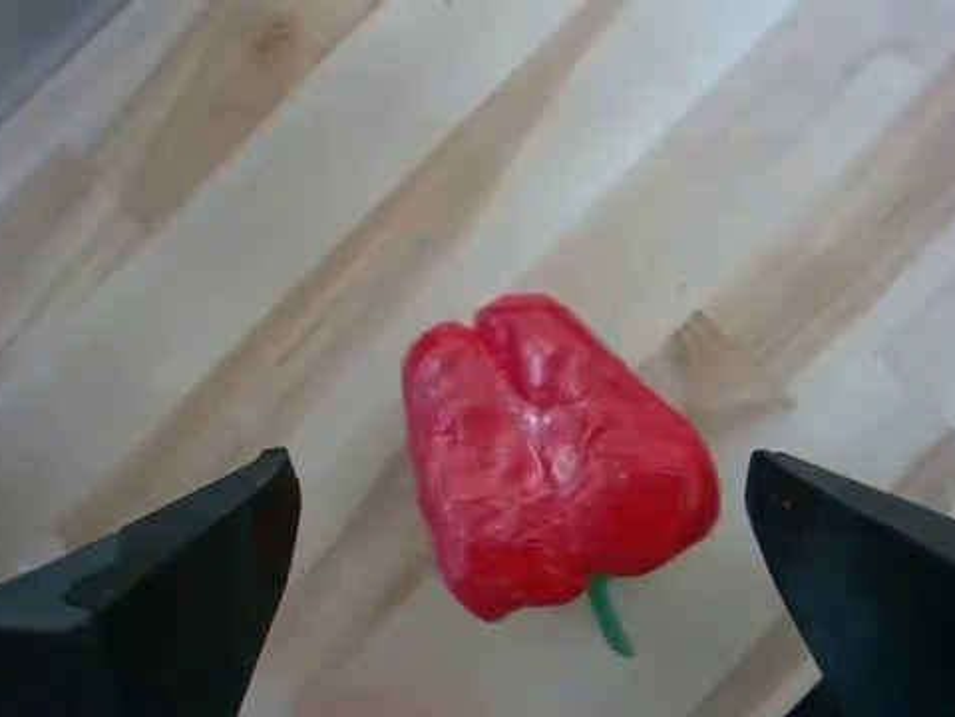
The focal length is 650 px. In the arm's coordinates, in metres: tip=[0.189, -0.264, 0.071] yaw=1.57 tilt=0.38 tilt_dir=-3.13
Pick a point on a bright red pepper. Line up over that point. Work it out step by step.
Bright red pepper: pixel (554, 478)
Where the gripper would land: (520, 464)
Offset right in the picture ≈ 0.007 m
Offset up in the picture ≈ -0.003 m
Picture right, in the arm's axes = (cos(yaw), sin(yaw)) = (cos(1.57), sin(1.57)) = (0.001, 1.000)
Picture up, in the arm's axes = (-sin(yaw), cos(yaw)) = (-1.000, 0.001)
Move = offset right · picture right + offset up · picture up = 0.007 · (0.001, 1.000) + (-0.003) · (-1.000, 0.001) = (0.003, 0.007) m
New position = tip + move = (0.189, -0.264) + (0.003, 0.007) = (0.192, -0.257) m
Length of the move = √(0.003² + 0.007²) = 0.008 m
Lined up before the move (within 0.02 m)? 0.008 < 0.02, so yes
